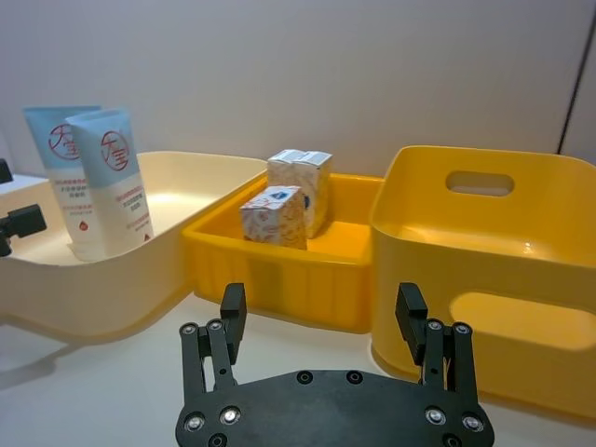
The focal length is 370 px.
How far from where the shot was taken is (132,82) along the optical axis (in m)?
0.596

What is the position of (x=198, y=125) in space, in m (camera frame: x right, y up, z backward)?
(-0.162, 0.157, -0.586)

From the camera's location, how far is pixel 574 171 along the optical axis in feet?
1.342

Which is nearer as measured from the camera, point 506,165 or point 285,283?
point 285,283

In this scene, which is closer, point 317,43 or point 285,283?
point 285,283

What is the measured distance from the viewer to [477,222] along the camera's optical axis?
18.87 inches

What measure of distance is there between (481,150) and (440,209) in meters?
0.090

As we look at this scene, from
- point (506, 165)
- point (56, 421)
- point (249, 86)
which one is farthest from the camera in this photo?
point (249, 86)

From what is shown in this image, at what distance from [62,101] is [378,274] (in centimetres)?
68.1

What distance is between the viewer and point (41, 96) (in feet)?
2.194

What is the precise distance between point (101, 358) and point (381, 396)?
267 millimetres

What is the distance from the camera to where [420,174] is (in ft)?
1.580

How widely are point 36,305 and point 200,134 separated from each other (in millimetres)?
362

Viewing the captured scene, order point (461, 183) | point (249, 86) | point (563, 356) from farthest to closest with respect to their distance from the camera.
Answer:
point (249, 86) > point (461, 183) > point (563, 356)

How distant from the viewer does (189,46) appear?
538 mm

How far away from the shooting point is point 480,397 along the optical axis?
255 mm

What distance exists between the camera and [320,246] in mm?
467

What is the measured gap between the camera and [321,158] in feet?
1.514

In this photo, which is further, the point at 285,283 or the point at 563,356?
the point at 285,283

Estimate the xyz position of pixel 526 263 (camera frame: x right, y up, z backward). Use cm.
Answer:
(12.4, -2.2, -19.9)

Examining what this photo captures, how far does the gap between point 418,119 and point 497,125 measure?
9.3 cm

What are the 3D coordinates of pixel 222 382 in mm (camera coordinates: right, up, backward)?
(-27, -55, -126)

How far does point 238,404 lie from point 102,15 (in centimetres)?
65.8
